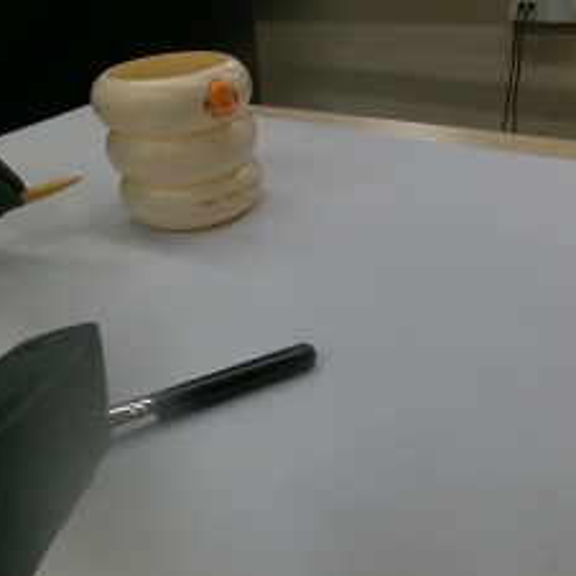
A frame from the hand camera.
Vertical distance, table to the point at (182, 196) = 0.03 m
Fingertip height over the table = 0.10 m
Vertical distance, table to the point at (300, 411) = 0.00 m
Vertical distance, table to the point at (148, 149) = 0.06 m
